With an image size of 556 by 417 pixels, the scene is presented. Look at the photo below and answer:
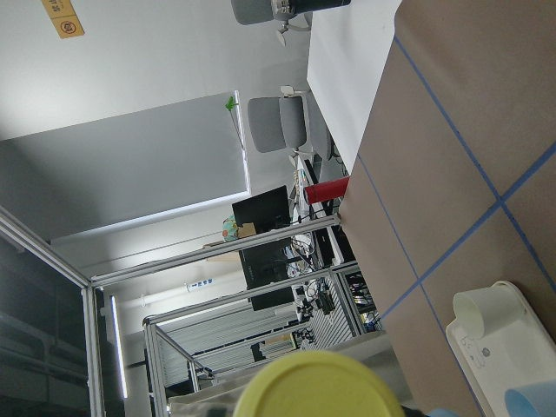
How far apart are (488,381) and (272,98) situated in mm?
2610

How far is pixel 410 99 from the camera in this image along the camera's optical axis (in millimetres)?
809

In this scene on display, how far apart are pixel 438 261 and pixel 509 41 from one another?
0.474 meters

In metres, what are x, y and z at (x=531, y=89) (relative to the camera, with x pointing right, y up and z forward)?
(0.326, 0.151, 0.517)

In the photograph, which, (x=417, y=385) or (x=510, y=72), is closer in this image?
(x=510, y=72)

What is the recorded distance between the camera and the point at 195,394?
175.4cm

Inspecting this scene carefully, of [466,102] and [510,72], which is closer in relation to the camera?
[510,72]

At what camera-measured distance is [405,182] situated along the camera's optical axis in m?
0.919

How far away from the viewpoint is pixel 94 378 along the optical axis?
1210 millimetres

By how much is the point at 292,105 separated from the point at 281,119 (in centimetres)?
15.4

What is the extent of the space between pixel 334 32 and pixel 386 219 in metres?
0.699

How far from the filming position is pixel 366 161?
1.110 m

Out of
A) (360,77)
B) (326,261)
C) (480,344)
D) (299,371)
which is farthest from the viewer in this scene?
(326,261)

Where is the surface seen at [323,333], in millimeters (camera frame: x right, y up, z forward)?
(285, -806, 2567)

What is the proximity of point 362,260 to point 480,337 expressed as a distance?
73.9 cm

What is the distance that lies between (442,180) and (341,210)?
0.688 meters

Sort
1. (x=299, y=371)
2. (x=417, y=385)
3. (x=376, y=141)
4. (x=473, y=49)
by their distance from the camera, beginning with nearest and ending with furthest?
1. (x=299, y=371)
2. (x=473, y=49)
3. (x=376, y=141)
4. (x=417, y=385)

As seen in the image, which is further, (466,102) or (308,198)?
(308,198)

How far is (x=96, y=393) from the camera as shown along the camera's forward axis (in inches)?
47.05

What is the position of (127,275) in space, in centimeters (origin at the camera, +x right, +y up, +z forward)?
(-52.1, -23.6, 137.9)

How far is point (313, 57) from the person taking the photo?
164.6cm

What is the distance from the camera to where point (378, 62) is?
1.119 metres

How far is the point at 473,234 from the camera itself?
717 mm
